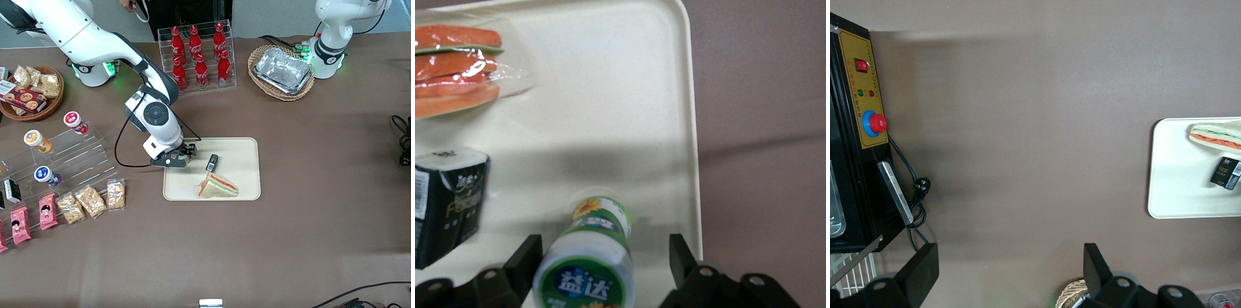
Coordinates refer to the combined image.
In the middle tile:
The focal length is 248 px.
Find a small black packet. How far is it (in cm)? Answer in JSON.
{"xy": [446, 205], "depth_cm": 16.5}
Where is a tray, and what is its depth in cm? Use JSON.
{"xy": [627, 96], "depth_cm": 19.1}
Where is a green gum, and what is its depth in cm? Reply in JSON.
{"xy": [589, 262], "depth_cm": 12.1}
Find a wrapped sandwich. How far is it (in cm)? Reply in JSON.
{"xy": [456, 67], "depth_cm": 15.4}
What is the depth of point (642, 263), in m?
0.213
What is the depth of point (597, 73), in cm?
18.9
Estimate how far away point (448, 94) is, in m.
0.153
